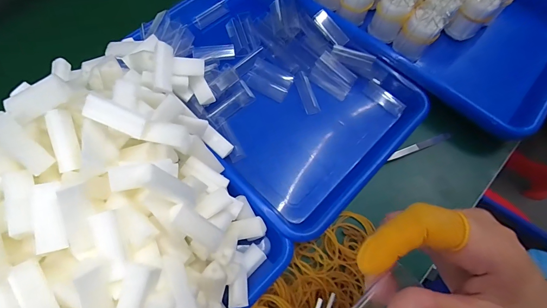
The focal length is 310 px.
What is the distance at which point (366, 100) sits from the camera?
0.407m

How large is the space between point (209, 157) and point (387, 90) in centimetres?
24.5

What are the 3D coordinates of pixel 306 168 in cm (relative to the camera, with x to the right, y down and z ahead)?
(3.9, 1.7, 37.9)

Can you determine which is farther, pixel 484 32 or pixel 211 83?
pixel 484 32

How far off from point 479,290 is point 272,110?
26.6 cm

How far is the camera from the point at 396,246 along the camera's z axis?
16.6 centimetres

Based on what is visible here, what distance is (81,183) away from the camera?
20.0 cm

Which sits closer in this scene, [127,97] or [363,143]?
[127,97]

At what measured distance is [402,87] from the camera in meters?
0.399

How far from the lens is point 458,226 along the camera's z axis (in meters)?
0.166

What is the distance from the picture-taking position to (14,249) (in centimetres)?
20.1

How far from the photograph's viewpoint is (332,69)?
40.5 centimetres

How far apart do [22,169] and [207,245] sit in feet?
0.463

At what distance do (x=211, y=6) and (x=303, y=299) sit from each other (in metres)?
0.391

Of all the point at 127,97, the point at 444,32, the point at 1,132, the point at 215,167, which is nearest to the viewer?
the point at 1,132

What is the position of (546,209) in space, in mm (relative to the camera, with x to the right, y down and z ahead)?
(1025, 206, 1283)

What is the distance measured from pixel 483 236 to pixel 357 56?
293 millimetres

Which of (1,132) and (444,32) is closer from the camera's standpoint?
(1,132)

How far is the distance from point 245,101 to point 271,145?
0.203 ft

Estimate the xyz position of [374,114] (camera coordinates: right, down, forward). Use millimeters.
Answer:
(127, -50, 403)

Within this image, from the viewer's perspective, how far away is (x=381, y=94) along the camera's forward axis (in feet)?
1.323

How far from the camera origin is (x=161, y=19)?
0.381 m

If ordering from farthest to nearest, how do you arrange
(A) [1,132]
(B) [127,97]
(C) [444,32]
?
(C) [444,32], (B) [127,97], (A) [1,132]
